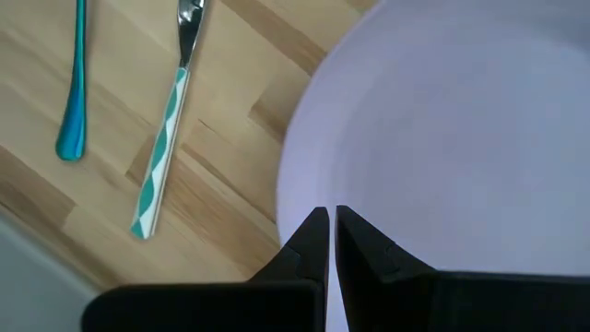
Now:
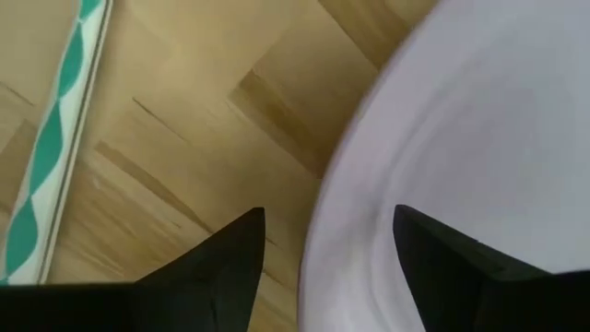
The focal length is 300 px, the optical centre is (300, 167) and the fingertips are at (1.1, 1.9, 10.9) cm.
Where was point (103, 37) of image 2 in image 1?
[186, 88]
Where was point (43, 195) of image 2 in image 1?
[157, 173]
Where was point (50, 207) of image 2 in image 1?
[159, 180]
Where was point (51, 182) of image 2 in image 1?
[160, 166]
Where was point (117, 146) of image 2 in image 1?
[190, 145]
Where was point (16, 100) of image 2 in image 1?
[144, 123]
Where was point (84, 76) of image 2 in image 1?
[177, 108]
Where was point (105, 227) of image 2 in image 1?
[185, 194]
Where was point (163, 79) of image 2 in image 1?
[214, 109]
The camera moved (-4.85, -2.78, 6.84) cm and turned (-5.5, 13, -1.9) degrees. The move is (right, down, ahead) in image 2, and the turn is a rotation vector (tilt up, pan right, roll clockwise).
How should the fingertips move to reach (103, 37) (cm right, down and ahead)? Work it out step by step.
In image 1: (186, 88)
Lens distortion: small
With the camera's turn undone = (186, 88) rotated by (5.5, -13, 1.9) degrees = (97, 38)
Disparity in x = 97 - 103 = -6 px, too small to triangulate
Estimated depth ~ 9.3 cm
Right of the camera = (x - centre x) * depth / focal length = (103 - 300) * 9.3 / 300 = -6.1 cm
Down from the camera = (y - centre y) * depth / focal length = (37 - 167) * 9.3 / 300 = -4.0 cm
Offset = (right, down, depth) - fingertips = (-6.1, -4.0, 9.3) - (1.1, 1.9, 10.9) = (-7.2, -5.9, -1.6) cm
Between the fingers? no
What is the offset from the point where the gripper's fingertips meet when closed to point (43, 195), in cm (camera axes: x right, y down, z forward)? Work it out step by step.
In image 1: (157, 173)
Lens distortion: small
With the camera's turn undone = (157, 173) rotated by (5.5, -13, 1.9) degrees = (61, 136)
Disparity in y = 136 - 195 = -59 px
Pixels from centre = 136 - 167 = -31 px
Depth = (focal length * move down - pixels from centre * move ahead) / disparity = (300 * (-2.78) - (-31) * 6.84) / (-59) = (-834 - (-212.04)) / (-59) = -621.96 / (-59) = 10.5 cm
Right of the camera = (x - centre x) * depth / focal length = (43 - 300) * 10.5 / 300 = -9.0 cm
Down from the camera = (y - centre y) * depth / focal length = (195 - 167) * 10.5 / 300 = 1.0 cm
Offset = (right, down, depth) - fingertips = (-9.0, 1.0, 10.5) - (1.1, 1.9, 10.9) = (-10.1, -0.9, -0.4) cm
Between the fingers? no
